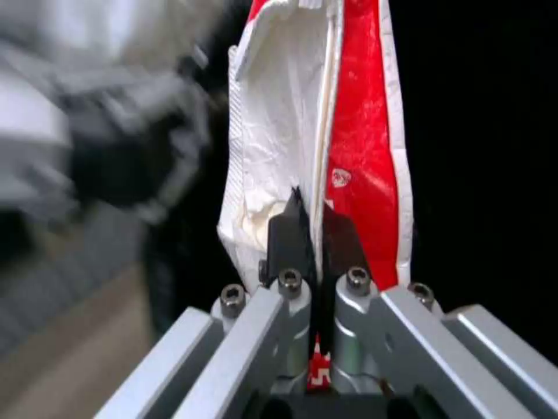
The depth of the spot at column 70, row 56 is 14in.
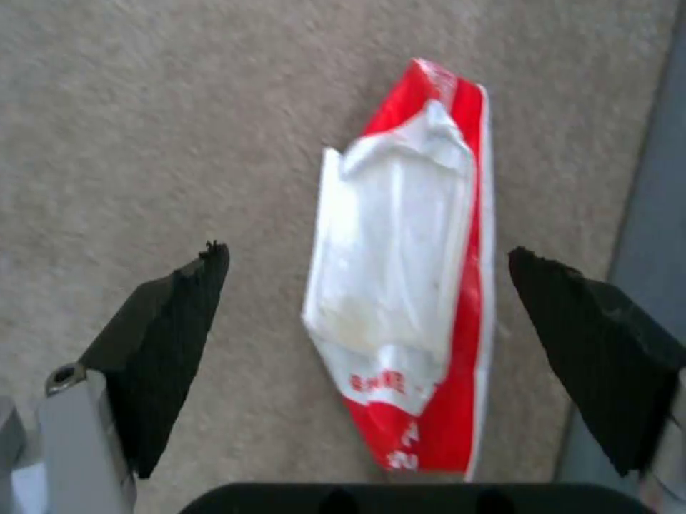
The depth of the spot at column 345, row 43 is 7in.
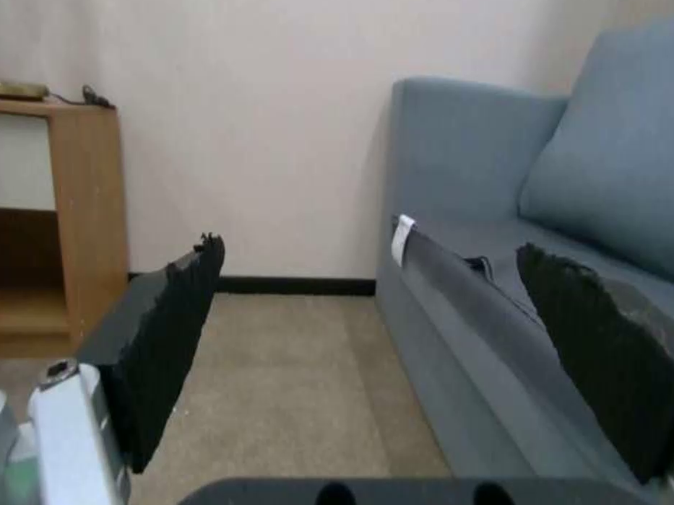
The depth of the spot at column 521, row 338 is 19in.
